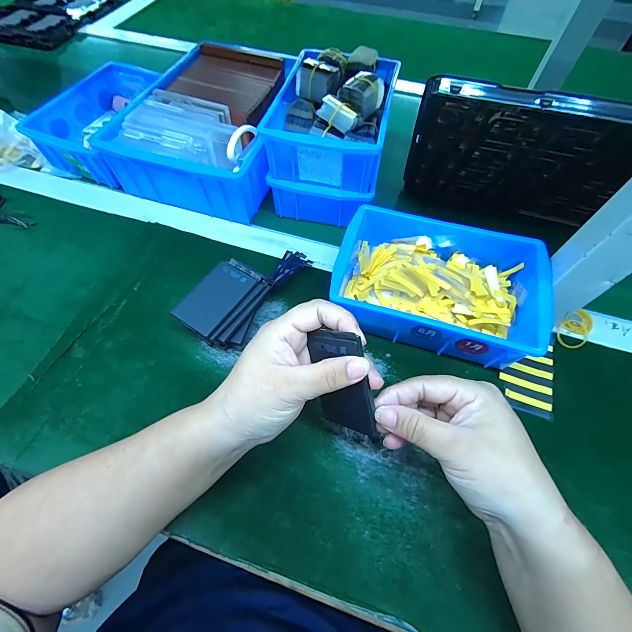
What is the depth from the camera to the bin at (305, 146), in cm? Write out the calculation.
Edges: (321, 50), (295, 182)
Actual size parallel to the image plane ~ 16.4 cm
Apparent size = sqrt((321 - 295)**2 + (182 - 50)**2) = 135 px
Focal length ~ 320 px
Depth = focal length * actual size / apparent size = 320 * 16.4 / 135 = 38.9 cm
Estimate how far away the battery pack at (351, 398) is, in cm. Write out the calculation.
Edges: (309, 332), (378, 440)
Actual size parallel to the image plane ~ 9.1 cm
Apparent size = sqrt((378 - 309)**2 + (440 - 332)**2) = 128 px
Depth = focal length * actual size / apparent size = 320 * 9.1 / 128 = 22.8 cm
